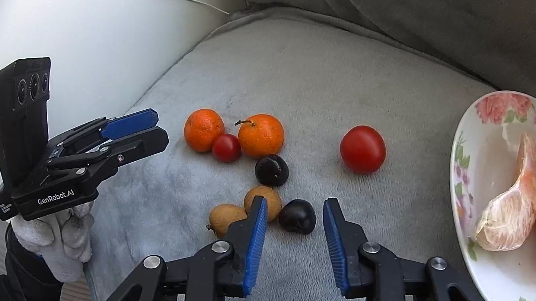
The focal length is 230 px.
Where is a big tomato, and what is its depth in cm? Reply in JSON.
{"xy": [363, 150], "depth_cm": 14.3}
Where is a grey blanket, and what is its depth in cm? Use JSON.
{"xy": [328, 67], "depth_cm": 22.9}
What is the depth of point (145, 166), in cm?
21.1
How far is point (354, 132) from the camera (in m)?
0.150
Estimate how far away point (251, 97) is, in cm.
23.1
